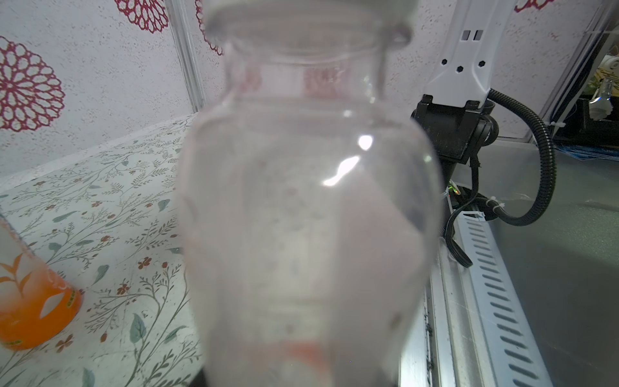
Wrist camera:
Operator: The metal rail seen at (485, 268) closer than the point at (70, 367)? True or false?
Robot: False.
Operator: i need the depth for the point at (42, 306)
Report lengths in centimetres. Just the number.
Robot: 20.2
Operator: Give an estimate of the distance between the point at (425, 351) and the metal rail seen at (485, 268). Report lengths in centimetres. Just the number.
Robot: 13.2
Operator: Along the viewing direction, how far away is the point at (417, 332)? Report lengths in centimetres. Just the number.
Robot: 20.5
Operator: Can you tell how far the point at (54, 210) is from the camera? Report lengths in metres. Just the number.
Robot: 0.372
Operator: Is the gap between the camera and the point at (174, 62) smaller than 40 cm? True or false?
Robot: False.
